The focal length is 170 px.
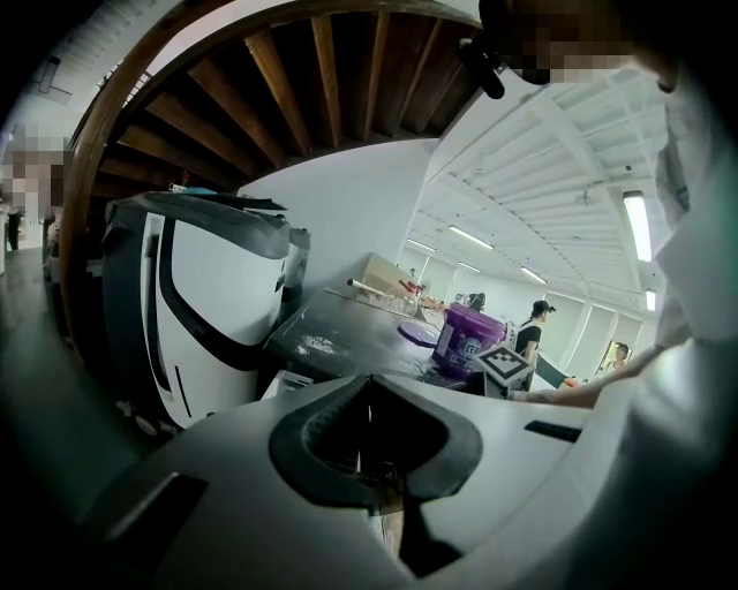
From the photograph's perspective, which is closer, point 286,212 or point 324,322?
point 324,322

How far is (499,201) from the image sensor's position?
215.3 cm

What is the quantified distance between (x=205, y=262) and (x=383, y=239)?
150.6cm

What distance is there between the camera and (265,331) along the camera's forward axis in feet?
1.85

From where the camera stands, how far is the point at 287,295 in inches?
45.47

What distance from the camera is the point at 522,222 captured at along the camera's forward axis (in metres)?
2.33

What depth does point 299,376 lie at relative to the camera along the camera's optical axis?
29.2 cm

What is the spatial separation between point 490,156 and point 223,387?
272.5 centimetres

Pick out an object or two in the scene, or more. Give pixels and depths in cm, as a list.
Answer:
- tub [472,338]: 37.6 cm

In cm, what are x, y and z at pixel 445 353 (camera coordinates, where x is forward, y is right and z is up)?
(42.0, 20.4, -16.0)

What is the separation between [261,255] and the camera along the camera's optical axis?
1.433ft

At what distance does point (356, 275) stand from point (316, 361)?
57.36 inches

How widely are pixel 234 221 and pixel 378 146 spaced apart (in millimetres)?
1637

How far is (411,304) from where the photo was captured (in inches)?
43.52

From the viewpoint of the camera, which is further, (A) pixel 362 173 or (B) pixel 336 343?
(A) pixel 362 173

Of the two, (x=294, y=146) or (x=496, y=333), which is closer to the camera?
(x=496, y=333)

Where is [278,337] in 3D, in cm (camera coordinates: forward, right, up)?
(31.5, -17.4, -8.8)

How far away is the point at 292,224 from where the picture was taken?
1508mm
